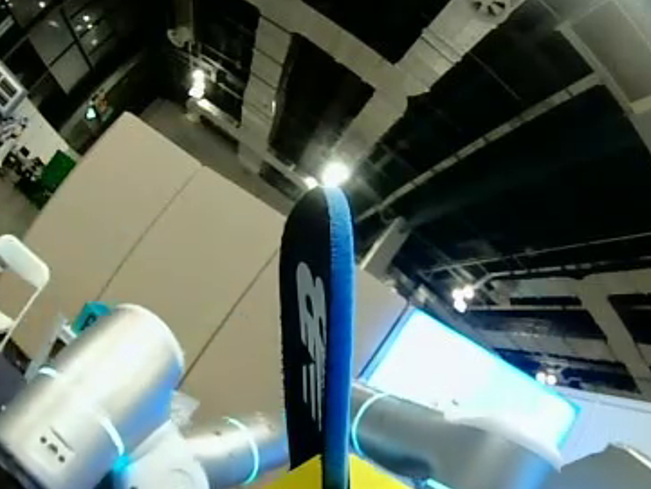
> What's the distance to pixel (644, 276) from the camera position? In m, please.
5.38 m
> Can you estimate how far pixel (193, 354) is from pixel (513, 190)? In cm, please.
648 cm
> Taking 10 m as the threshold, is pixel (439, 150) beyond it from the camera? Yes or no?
No
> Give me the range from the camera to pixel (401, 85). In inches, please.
248 in
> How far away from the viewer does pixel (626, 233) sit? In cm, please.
530 cm
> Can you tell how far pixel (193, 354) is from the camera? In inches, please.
78 in
